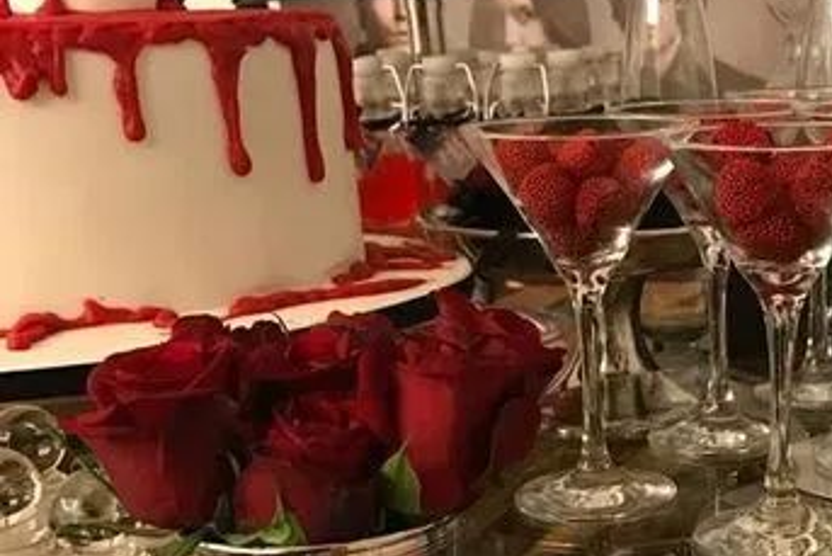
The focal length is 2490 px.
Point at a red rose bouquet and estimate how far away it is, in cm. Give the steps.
Pixel: (318, 423)
Edges: (90, 447), (542, 394)
Size in the image = sqrt((542 - 90)^2 + (447 - 394)^2) = 455 px
True size: about 16.9 cm
Depth = focal length * true size / size in the image = 2490 * 16.9 / 455 = 92.5 cm
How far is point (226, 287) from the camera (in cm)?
124.4
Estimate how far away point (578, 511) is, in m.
1.14
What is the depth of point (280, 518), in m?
0.92
